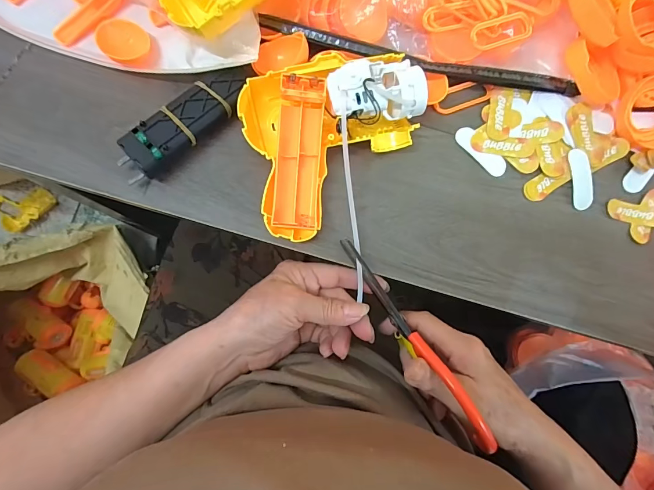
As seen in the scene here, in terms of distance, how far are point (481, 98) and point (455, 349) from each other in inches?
8.39

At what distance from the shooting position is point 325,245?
0.955 ft

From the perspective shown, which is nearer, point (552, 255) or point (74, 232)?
point (552, 255)

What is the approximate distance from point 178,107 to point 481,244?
258mm

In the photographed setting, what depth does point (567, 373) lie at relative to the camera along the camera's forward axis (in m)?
0.468

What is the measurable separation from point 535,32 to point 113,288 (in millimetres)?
618

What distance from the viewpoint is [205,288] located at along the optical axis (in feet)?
1.213

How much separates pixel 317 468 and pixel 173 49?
0.311 meters

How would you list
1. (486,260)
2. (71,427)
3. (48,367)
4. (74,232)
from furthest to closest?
(48,367) > (74,232) > (486,260) > (71,427)

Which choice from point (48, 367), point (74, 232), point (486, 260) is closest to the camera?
point (486, 260)

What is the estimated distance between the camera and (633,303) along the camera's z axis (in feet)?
0.996

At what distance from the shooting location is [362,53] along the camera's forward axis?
0.288 metres

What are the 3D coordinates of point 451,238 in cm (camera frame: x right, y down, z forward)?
(10.1, -0.5, 29.8)

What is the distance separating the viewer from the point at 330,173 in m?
0.293

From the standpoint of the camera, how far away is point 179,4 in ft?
0.912

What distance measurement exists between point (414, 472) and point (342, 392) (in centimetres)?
9.1

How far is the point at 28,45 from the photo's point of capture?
288 mm

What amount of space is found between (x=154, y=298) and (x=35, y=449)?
0.173 metres

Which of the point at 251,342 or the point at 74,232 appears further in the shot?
the point at 74,232

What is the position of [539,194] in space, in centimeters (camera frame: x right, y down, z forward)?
(18.0, -4.2, 31.0)

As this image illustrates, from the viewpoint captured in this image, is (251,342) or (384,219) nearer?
(251,342)

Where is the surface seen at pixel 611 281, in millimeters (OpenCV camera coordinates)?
(237, 30, 303)

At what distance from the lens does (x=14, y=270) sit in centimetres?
55.1
